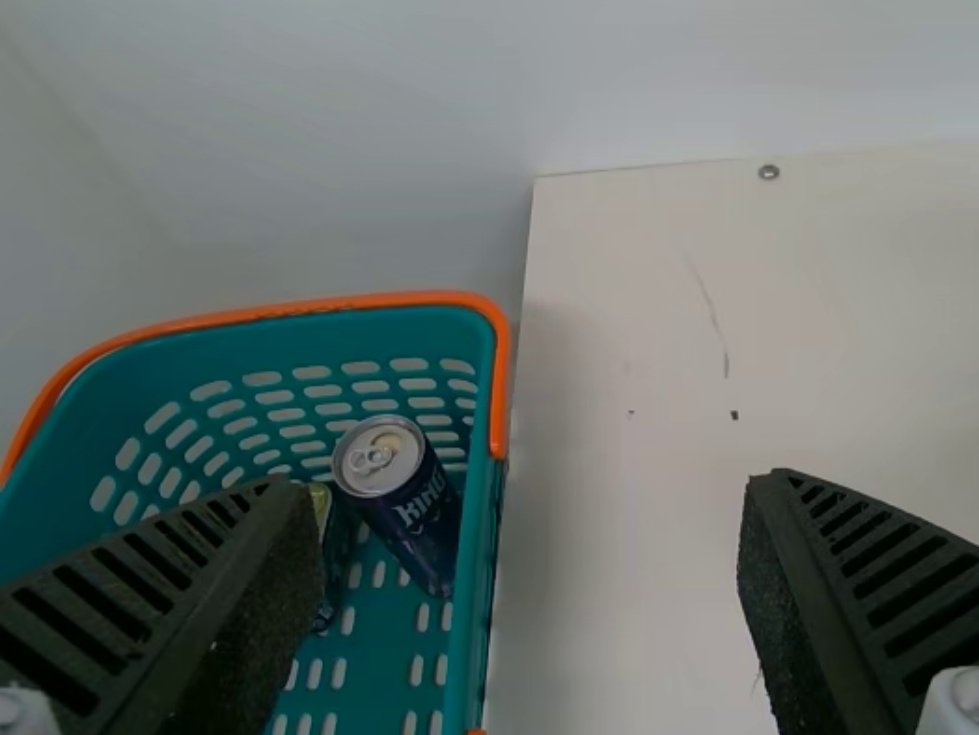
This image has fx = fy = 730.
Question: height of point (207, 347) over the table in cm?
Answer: 2.6 cm

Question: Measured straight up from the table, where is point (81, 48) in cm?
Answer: 13.2 cm

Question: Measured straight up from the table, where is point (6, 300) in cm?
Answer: 4.8 cm

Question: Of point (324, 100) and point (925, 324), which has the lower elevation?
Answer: point (925, 324)

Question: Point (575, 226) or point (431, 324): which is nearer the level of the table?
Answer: point (575, 226)

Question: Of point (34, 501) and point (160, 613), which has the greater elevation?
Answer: point (160, 613)

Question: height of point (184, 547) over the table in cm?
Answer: 26.6 cm

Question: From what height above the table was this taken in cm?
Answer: 34.8 cm

